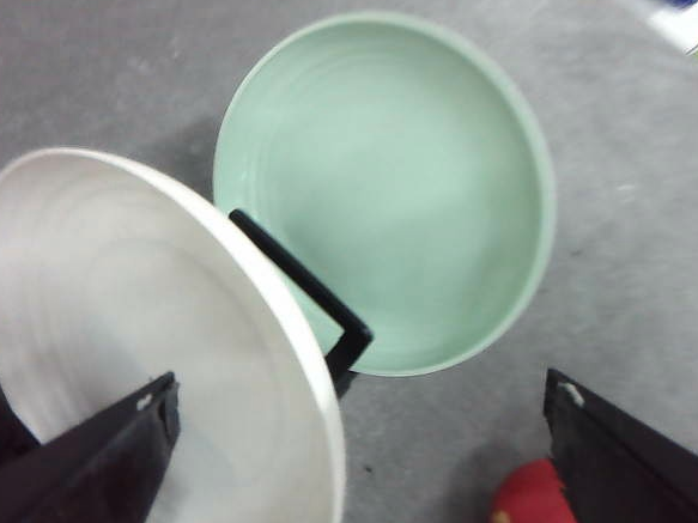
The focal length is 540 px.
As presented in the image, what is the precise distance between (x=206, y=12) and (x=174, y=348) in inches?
13.19

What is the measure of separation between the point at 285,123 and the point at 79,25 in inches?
9.09

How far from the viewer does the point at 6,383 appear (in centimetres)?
30.1

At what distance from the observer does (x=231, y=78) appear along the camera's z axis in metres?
0.449

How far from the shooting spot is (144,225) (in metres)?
0.238

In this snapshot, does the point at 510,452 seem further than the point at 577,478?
Yes

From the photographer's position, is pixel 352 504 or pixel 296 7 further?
pixel 296 7

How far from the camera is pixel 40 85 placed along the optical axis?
423 mm

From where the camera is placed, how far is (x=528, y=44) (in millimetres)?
617

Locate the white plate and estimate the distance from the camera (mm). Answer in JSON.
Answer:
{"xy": [145, 328], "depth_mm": 264}

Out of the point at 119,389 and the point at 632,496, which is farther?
the point at 119,389

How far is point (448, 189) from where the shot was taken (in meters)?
0.312

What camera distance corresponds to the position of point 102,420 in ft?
0.333

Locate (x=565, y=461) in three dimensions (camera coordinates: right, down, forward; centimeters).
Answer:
(4.5, 4.2, 11.3)

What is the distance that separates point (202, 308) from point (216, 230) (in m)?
0.071

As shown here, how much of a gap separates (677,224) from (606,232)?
77 millimetres

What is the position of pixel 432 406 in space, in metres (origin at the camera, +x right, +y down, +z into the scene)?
(0.061, 0.106, 0.398)

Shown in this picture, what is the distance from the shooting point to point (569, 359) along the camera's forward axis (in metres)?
0.456
